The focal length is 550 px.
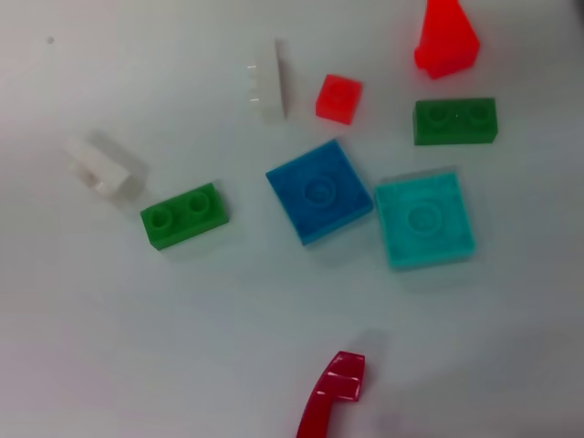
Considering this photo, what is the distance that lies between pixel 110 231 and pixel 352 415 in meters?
0.122

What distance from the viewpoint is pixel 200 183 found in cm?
23.5

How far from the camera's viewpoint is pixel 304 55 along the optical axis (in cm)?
24.9

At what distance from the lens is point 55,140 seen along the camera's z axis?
0.808 ft

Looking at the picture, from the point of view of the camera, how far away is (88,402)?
0.688ft

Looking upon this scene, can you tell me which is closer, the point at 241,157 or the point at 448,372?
the point at 448,372

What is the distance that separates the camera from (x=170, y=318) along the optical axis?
0.714 feet

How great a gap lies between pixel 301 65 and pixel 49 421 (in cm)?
17.7

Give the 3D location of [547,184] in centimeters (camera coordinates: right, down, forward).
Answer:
(10.0, -1.5, 22.2)

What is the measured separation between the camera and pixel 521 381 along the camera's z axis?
0.659 feet

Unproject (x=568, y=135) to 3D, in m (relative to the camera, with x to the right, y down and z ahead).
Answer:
(0.111, -0.036, 0.228)

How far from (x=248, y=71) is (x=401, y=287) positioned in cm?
11.7

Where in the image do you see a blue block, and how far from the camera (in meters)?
[319,192], 0.219 meters

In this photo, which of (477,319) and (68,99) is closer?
(477,319)

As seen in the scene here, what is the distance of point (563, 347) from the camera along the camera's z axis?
0.668ft

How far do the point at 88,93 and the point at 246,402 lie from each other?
0.154 m

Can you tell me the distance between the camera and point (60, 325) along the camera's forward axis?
0.220m

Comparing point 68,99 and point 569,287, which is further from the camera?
point 68,99
